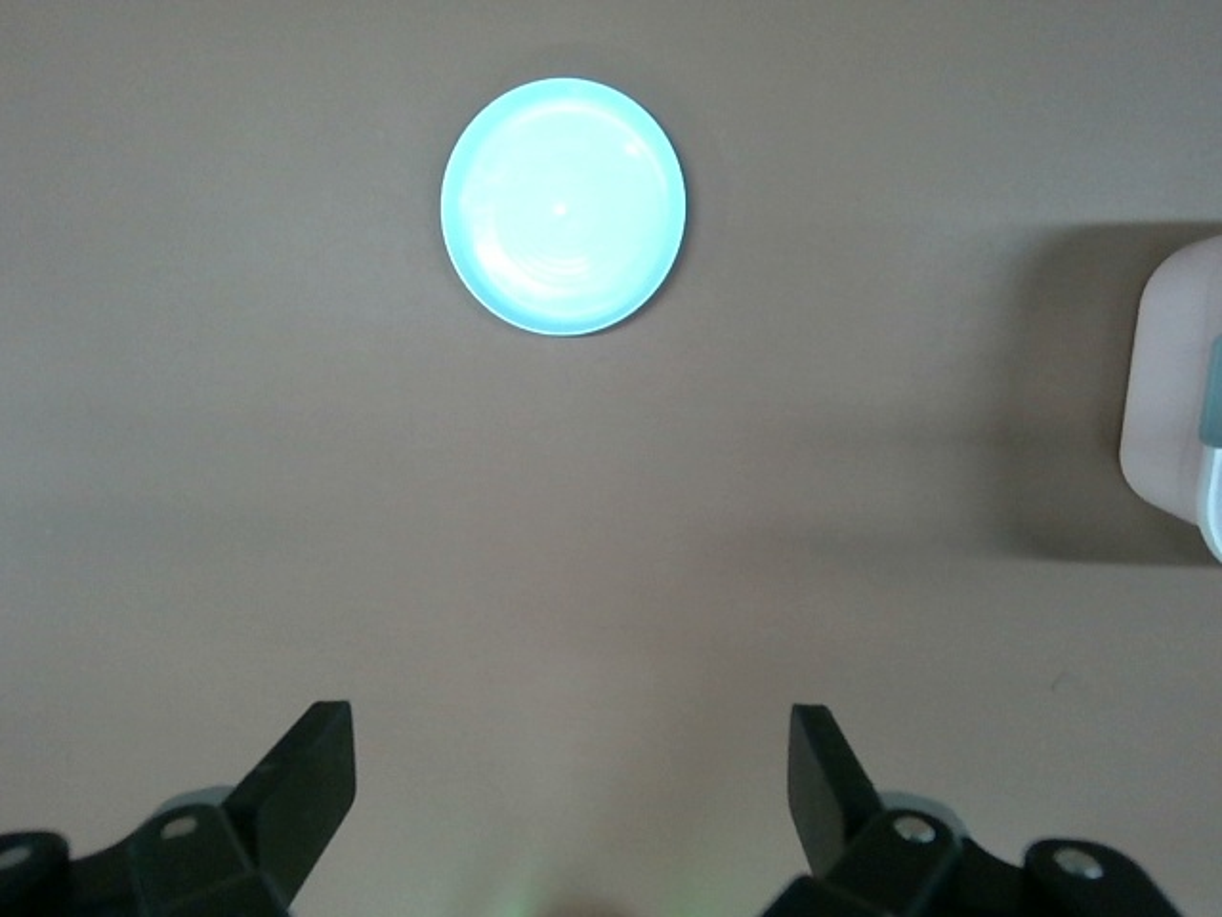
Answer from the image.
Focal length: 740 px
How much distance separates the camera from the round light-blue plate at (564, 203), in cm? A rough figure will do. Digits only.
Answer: 57
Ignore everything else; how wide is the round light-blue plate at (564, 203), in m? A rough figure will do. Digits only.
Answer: 0.19
